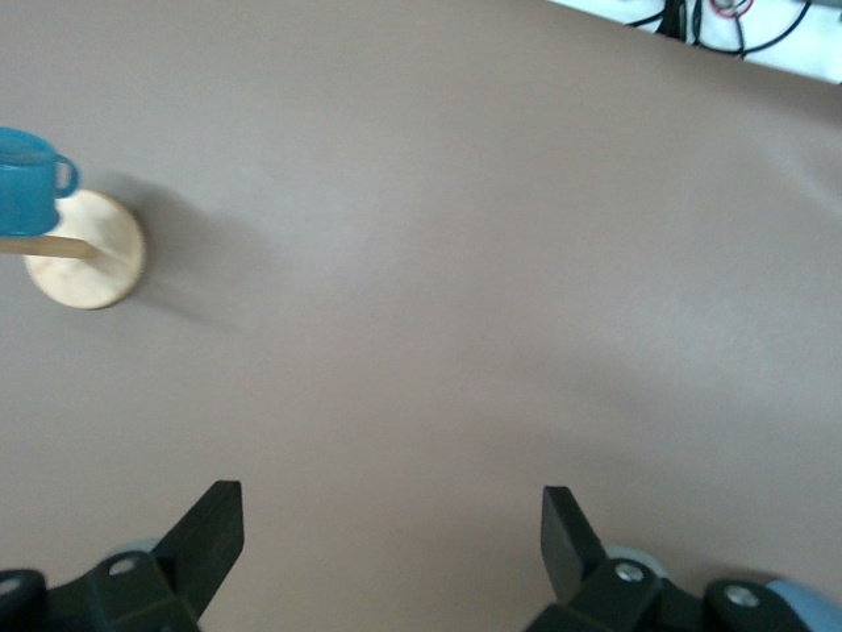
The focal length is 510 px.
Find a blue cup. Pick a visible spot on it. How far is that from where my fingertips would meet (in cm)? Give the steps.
Where the fingertips would meet: pixel (393, 514), depth: about 16.4 cm
Blue cup: pixel (30, 187), depth: about 42.6 cm
Forward = object depth - fingertip depth = 42.6 - 16.4 = 26.2 cm
Right of the fingertips: about -32.2 cm
Down from the fingertips: about -17.5 cm
Total distance = sqrt(forward^2 + right^2 + down^2) = sqrt(26.2^2 + (-32.2)^2 + (-17.5)^2) = 45.1 cm
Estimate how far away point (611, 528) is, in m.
0.572
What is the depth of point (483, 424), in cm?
57.0
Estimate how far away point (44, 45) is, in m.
0.558
